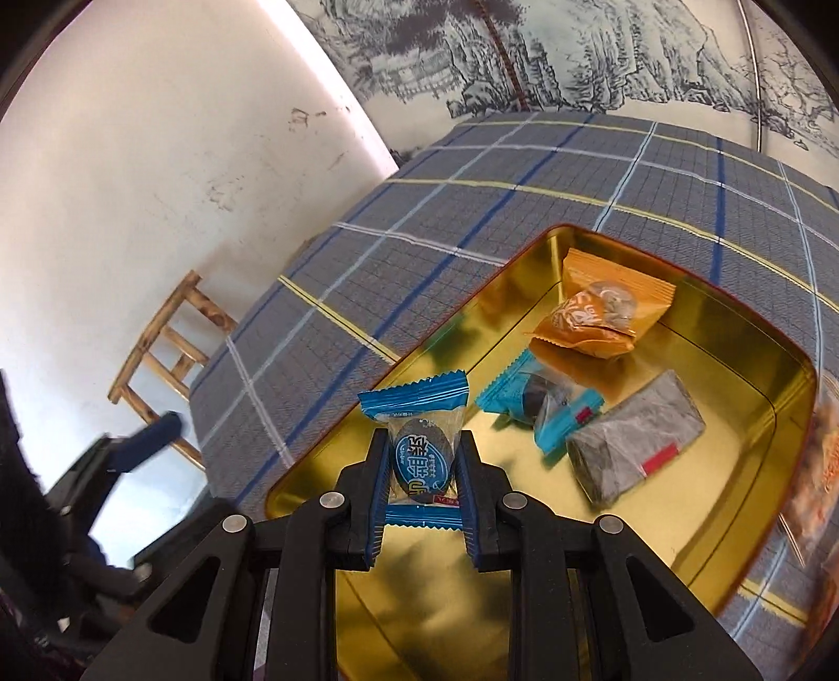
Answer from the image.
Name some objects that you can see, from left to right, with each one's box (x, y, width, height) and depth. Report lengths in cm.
clear plastic snack packet: [359, 371, 110, 135], 11.7 cm
clear plastic snack packet: [476, 349, 128, 106], 14.4 cm
orange snack packet: [532, 249, 143, 109], 14.0 cm
gray snack packet: [567, 370, 138, 139], 11.2 cm

